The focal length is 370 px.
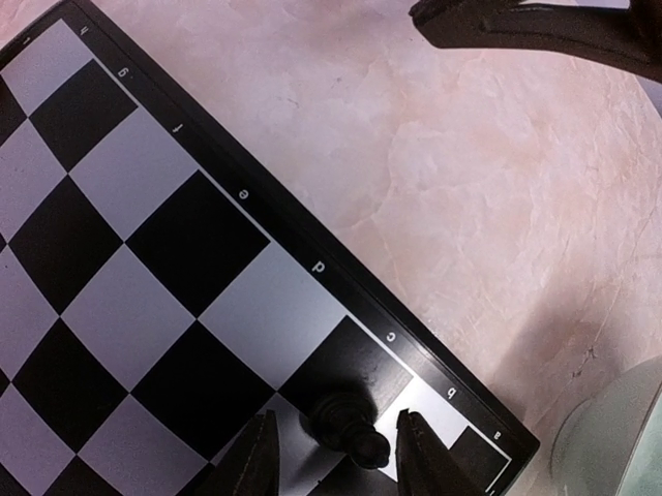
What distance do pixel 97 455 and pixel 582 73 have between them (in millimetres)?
321

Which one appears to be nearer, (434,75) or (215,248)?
(215,248)

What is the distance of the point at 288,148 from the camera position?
13.0cm

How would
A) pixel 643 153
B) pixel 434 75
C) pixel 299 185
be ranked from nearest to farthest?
pixel 299 185
pixel 434 75
pixel 643 153

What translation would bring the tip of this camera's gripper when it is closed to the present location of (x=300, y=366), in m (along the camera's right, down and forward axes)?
(-0.011, -0.016, 0.010)

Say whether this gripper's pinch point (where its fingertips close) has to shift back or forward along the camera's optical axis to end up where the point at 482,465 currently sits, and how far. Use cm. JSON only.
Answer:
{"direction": "forward", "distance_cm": 2.2}

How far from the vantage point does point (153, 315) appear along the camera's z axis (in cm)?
9.6

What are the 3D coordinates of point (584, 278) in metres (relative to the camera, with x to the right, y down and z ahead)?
(0.133, 0.016, 0.161)

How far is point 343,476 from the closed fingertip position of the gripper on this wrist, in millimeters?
25

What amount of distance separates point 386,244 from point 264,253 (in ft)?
0.161

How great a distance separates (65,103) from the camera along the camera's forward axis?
0.311 feet

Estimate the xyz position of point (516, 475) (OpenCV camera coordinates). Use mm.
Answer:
(78, 96, 120)

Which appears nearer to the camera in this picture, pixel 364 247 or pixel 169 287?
pixel 169 287

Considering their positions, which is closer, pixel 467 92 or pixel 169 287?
pixel 169 287

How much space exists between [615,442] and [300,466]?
11.5 cm

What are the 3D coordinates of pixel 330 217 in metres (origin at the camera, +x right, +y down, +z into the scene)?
(-0.001, -0.011, 0.130)

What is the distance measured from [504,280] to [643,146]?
0.638ft

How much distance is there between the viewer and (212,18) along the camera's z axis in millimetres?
129

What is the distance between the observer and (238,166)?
0.352 ft

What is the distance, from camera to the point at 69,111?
3.75 inches

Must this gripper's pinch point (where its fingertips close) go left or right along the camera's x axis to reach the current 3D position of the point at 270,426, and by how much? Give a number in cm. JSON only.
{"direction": "left", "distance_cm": 1.8}

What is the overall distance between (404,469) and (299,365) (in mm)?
43

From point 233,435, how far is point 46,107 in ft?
0.412

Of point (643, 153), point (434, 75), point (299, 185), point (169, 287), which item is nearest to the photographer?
point (169, 287)

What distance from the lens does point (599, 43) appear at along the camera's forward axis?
0.063m

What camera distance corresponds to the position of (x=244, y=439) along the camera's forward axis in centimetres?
7.8

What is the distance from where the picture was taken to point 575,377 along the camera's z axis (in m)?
0.152
